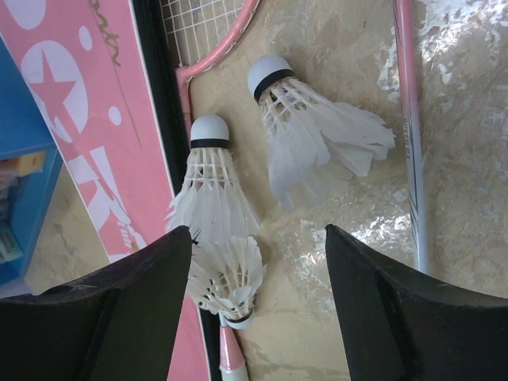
**How far are the pincers' tips from the white shuttlecock located at (x=311, y=130) (centimetres)? Roughly is fine. Return JSON.**
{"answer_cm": 5}

